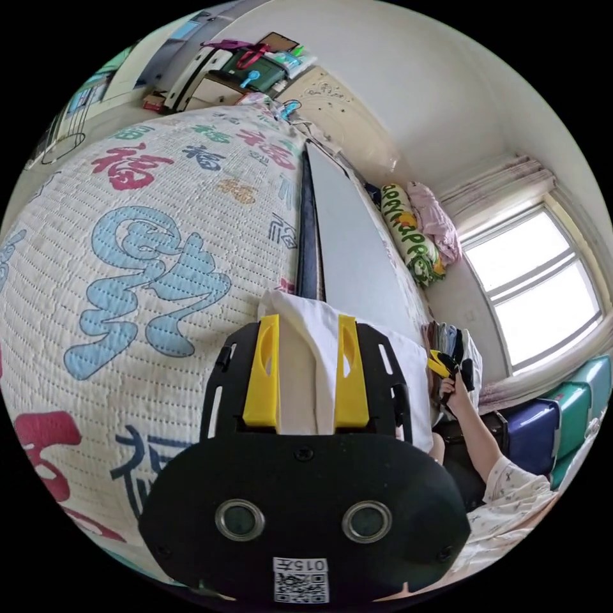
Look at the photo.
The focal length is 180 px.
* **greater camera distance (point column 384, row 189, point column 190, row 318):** Point column 384, row 189
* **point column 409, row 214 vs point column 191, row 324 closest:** Point column 191, row 324
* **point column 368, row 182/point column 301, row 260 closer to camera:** Point column 301, row 260
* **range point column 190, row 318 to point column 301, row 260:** 26.3 centimetres
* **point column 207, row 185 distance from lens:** 28.8 centimetres
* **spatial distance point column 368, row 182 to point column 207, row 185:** 301.4 centimetres
